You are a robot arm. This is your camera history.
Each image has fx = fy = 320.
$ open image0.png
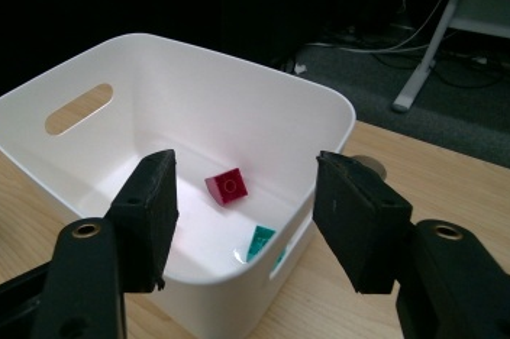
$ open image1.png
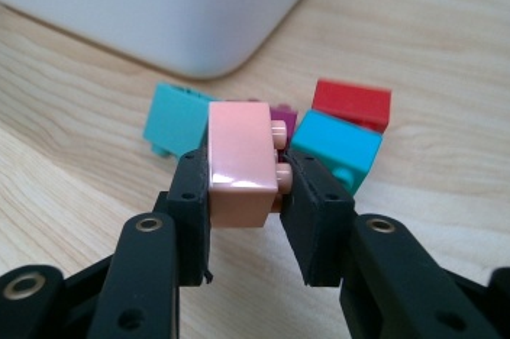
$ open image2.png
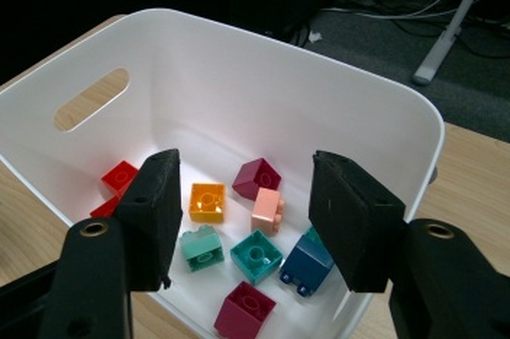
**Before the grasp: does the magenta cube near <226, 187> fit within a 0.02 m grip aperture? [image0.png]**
No.

